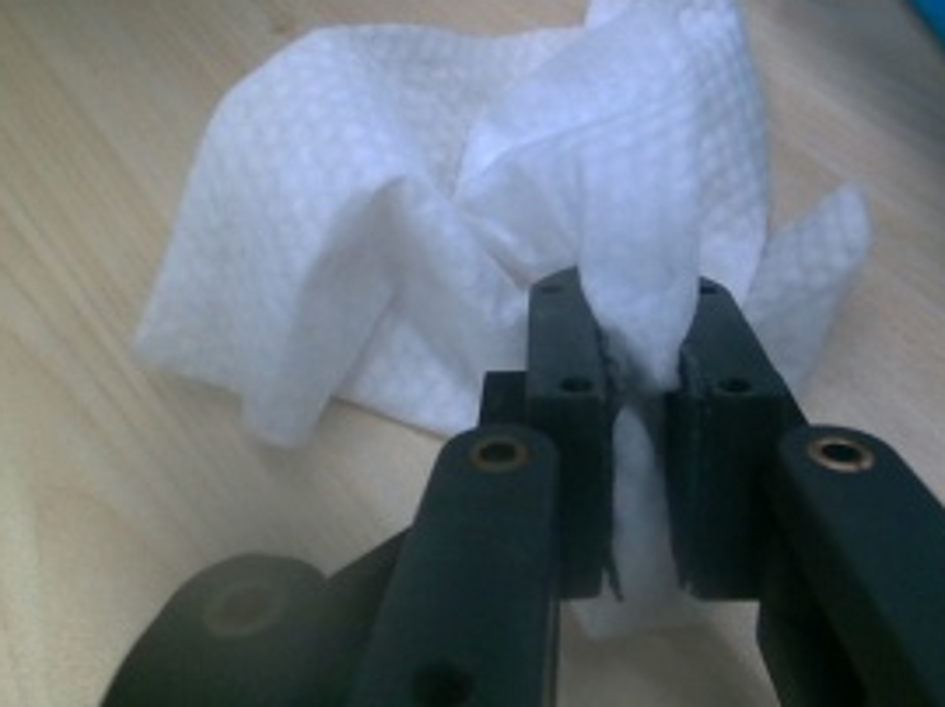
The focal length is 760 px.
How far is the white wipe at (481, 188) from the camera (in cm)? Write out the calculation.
True size ≈ 8.0 cm
Edges: (175, 226), (763, 155)
Size in the image = √((763 - 175)² + (226 - 155)²) = 592 px
Distance from the camera = focal length · true size / size in the image = 760 · 8.0 / 592 = 10.3 cm
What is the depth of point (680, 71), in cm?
10.2
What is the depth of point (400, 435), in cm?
10.4
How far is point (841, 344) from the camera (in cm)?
11.1
